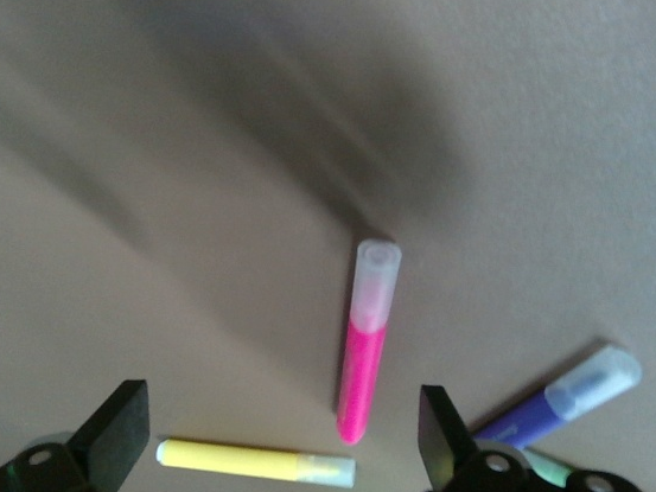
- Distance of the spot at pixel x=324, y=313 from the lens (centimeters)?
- 19.1cm
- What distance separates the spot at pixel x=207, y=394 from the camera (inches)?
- 9.9in
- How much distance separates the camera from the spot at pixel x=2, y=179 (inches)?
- 6.7in
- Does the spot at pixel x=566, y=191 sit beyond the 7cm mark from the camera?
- yes
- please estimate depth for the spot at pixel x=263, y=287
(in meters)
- 0.187m
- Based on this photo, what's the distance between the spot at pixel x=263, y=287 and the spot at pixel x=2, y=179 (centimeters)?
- 10.8cm
